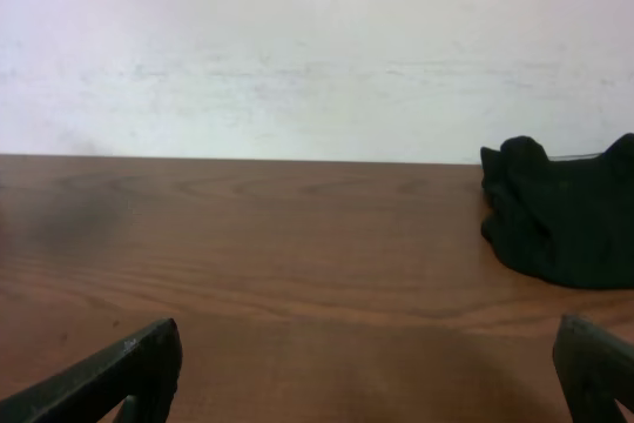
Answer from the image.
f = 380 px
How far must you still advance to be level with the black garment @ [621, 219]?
28.4 cm
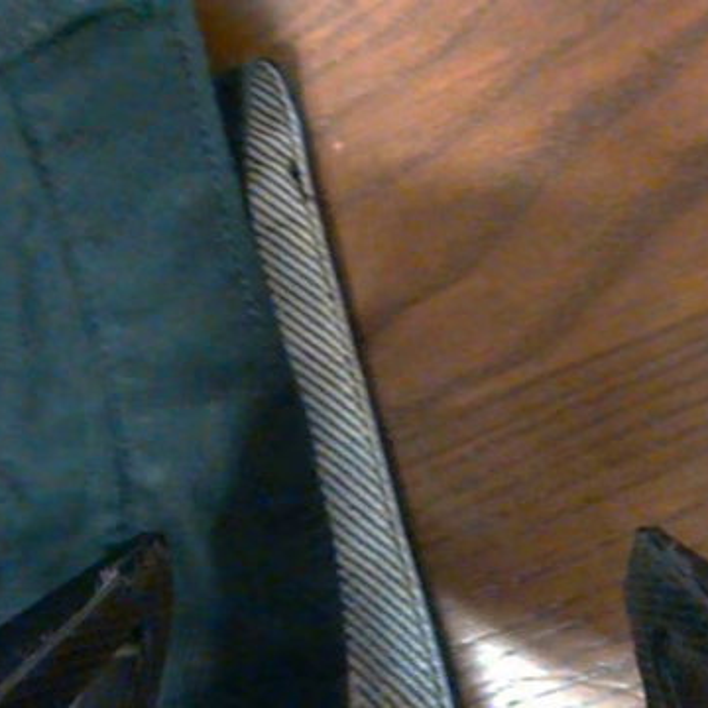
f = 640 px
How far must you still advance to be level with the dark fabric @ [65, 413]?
3.5 cm
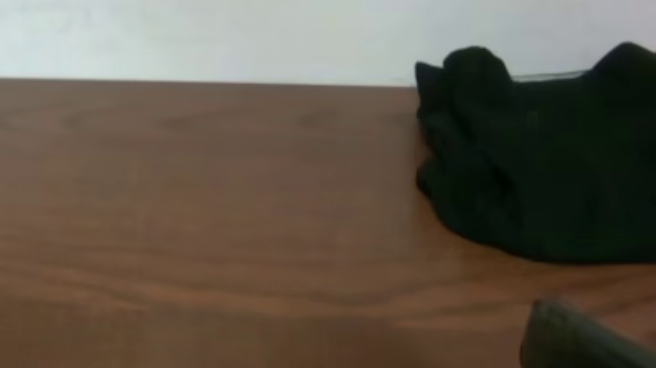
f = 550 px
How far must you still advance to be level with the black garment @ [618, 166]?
28.2 cm
